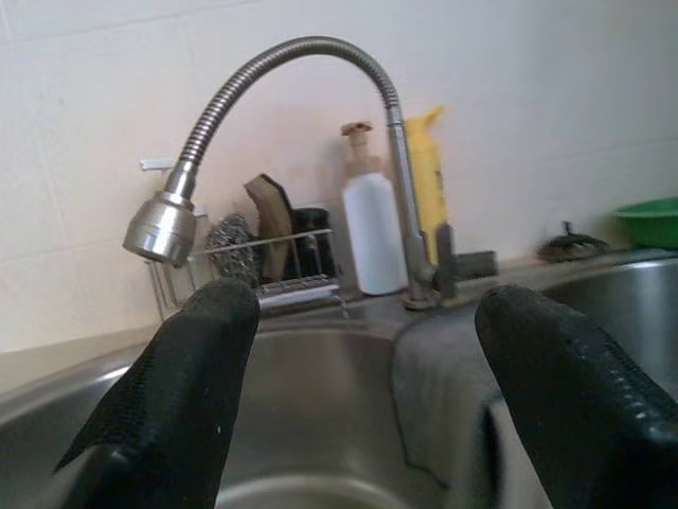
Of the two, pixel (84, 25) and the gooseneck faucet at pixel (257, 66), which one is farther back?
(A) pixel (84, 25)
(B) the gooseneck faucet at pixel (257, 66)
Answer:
A
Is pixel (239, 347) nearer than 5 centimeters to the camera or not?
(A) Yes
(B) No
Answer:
B
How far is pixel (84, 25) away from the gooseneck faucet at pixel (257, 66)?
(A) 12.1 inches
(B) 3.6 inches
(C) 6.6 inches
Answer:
A
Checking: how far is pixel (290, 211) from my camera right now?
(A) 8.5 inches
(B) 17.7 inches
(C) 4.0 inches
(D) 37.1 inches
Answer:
B
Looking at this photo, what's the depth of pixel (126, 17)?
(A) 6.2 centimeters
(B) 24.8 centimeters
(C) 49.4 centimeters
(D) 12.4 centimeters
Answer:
C
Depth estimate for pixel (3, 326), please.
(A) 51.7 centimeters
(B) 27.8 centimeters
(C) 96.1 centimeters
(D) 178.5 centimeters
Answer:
A
